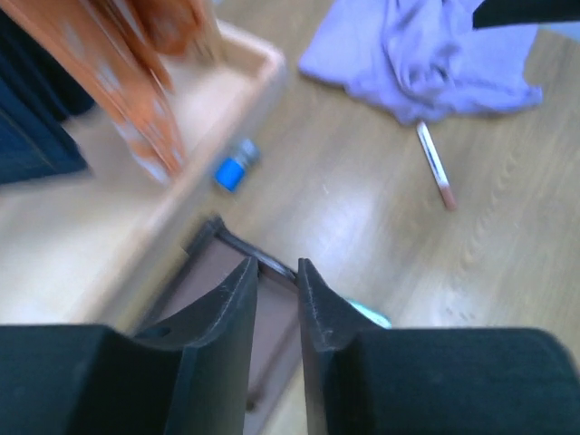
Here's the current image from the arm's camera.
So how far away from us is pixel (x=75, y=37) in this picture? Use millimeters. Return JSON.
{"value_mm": 211}
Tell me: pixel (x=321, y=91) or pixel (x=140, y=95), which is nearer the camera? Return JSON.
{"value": "pixel (x=140, y=95)"}
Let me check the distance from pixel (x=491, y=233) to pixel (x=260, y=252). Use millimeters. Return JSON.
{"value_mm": 304}
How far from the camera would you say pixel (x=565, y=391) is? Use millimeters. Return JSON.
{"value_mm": 30}
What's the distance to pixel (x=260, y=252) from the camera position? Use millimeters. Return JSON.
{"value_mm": 280}
